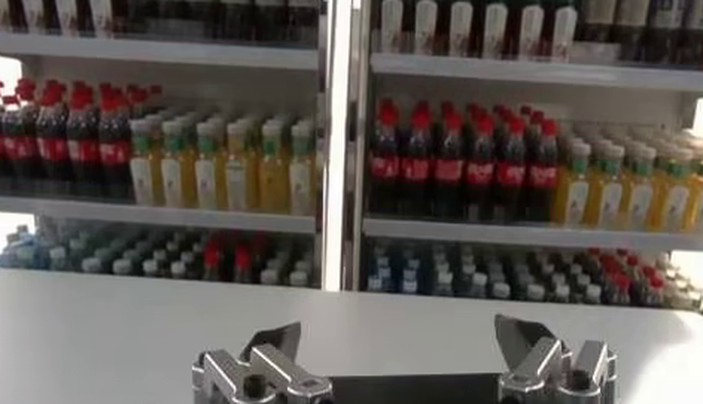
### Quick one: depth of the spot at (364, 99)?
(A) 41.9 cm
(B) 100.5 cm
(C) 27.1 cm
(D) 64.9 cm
B

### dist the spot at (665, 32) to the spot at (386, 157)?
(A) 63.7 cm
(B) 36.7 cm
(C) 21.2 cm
A

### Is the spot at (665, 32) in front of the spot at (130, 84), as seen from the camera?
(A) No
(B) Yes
B

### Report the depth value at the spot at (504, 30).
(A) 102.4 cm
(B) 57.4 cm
A

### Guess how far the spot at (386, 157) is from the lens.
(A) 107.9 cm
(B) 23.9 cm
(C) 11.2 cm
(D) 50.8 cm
A

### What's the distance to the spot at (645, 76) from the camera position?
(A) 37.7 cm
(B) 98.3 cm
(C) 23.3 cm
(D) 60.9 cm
B

